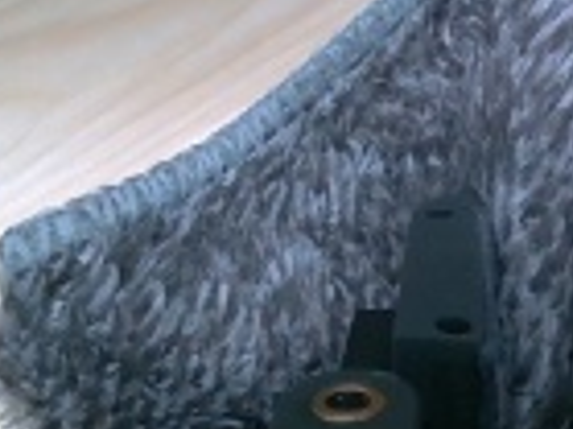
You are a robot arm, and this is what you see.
- farther one between the surface at (406, 426) and the surface at (129, 134): The surface at (129, 134).
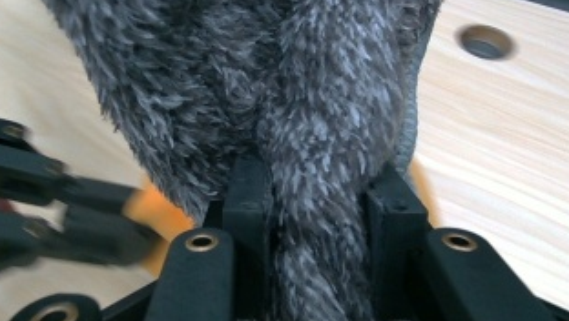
- farther one between the surface at (31, 238) and the surface at (39, 108): The surface at (39, 108).
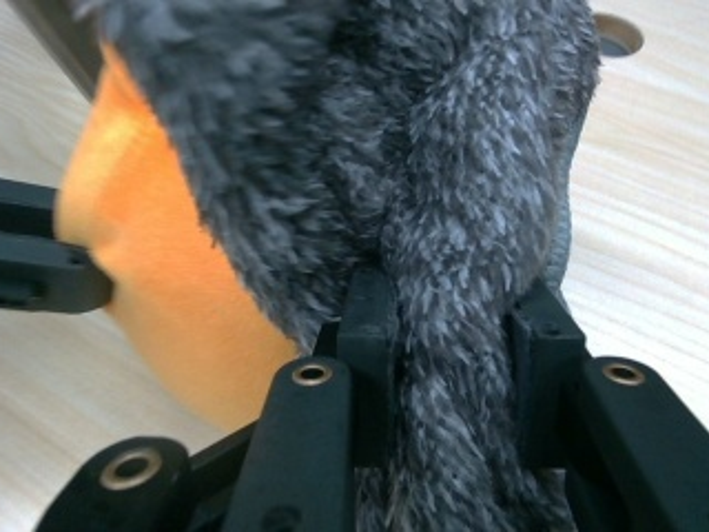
- farther one between the surface at (703, 176) and the surface at (207, 497): The surface at (703, 176).
